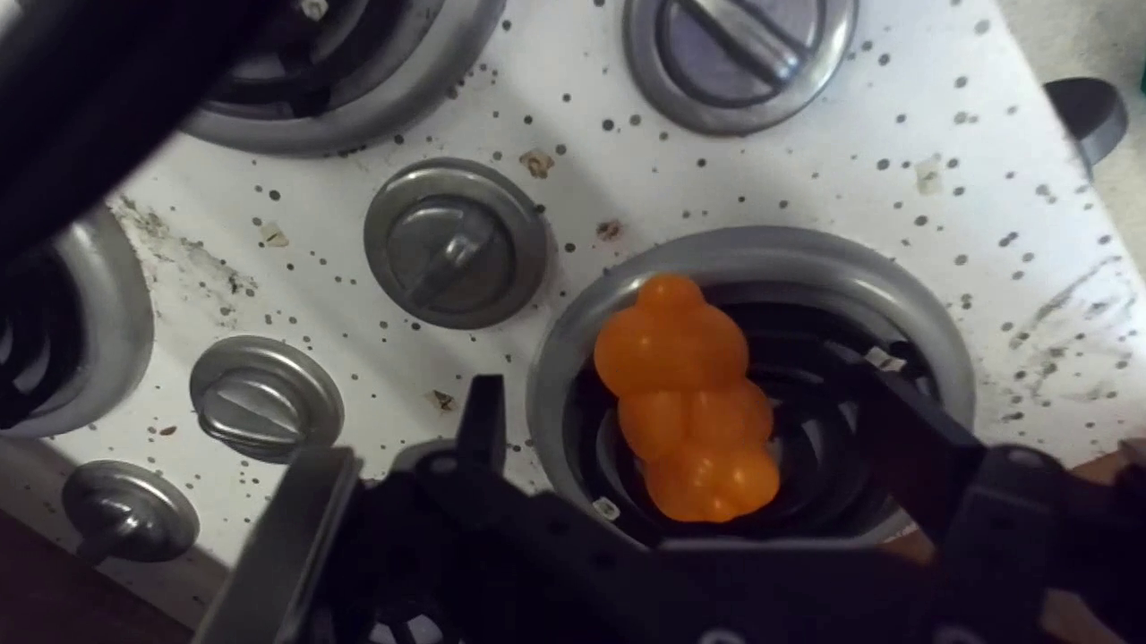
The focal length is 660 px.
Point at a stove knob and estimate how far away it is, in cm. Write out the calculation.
Pixel: (734, 59)
Edge pixels: (631, 67), (836, 67)
Apparent size = 836 - 631 = 205 px
Actual size: about 4.9 cm
Depth = focal length * actual size / apparent size = 660 * 4.9 / 205 = 15.8 cm
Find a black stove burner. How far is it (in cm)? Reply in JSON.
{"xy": [41, 320], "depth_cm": 21.1}
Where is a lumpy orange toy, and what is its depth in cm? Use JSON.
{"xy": [670, 351], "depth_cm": 15.8}
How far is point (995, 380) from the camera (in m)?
0.198
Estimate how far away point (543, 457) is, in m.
0.218
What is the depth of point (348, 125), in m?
0.175
